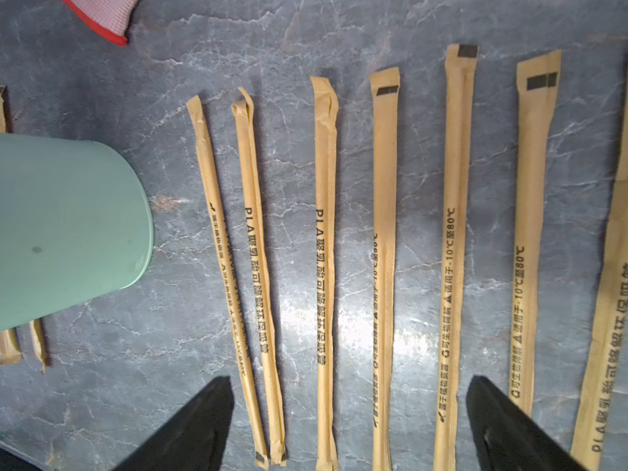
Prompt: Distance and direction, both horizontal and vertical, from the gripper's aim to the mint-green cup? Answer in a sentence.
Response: Along its own axes, the gripper should go toward the mint-green cup by 15.5cm to the left and 2.6cm up.

